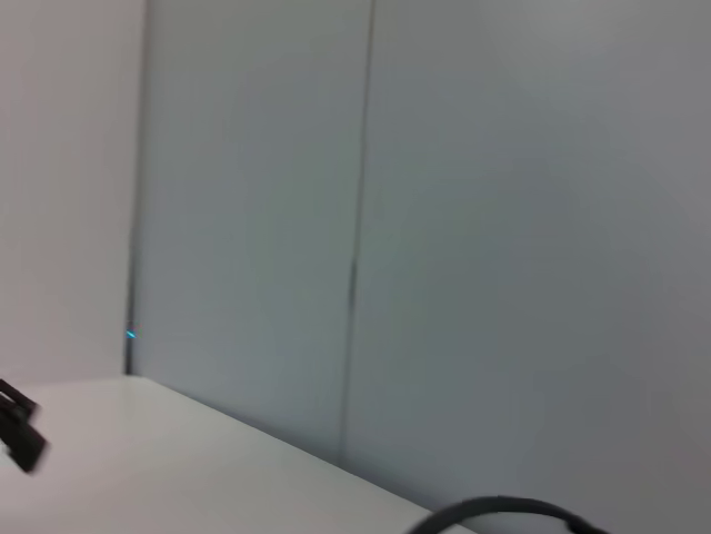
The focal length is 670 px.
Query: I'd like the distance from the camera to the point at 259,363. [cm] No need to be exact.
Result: 78 centimetres
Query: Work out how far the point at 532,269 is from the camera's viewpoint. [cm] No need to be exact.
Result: 55 centimetres
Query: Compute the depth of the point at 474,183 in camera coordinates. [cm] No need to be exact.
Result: 59 centimetres
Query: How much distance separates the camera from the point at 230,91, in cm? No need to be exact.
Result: 80 centimetres
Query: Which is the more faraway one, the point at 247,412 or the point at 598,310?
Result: the point at 247,412
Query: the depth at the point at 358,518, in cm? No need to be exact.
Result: 58 centimetres
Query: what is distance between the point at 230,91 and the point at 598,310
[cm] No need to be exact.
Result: 50 centimetres
